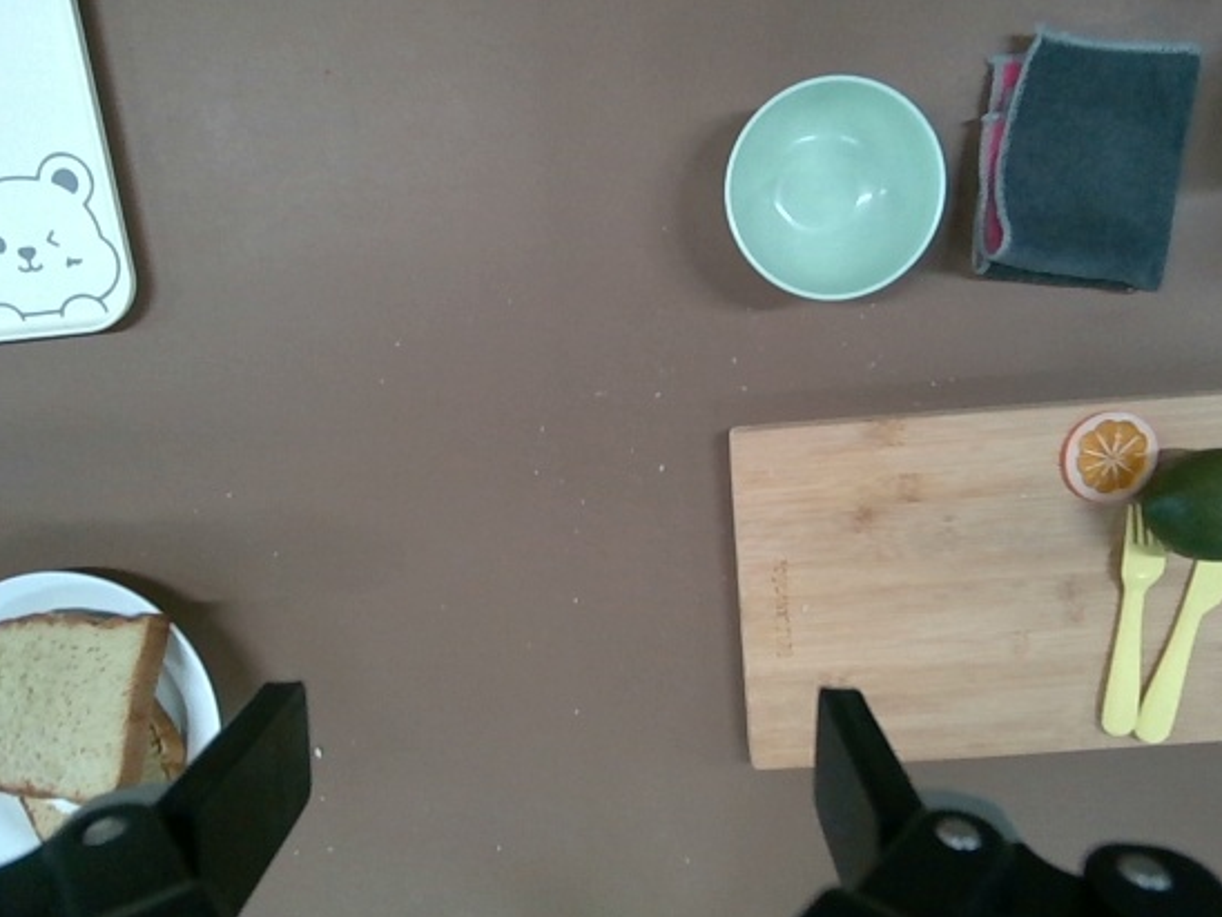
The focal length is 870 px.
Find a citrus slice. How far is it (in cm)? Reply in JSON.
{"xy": [1109, 451], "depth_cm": 52.5}
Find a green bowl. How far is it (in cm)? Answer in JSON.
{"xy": [837, 161], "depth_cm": 50.0}
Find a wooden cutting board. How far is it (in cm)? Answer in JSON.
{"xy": [922, 563], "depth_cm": 54.8}
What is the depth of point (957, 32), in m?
0.50
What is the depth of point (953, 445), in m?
0.53
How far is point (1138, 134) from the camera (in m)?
0.49
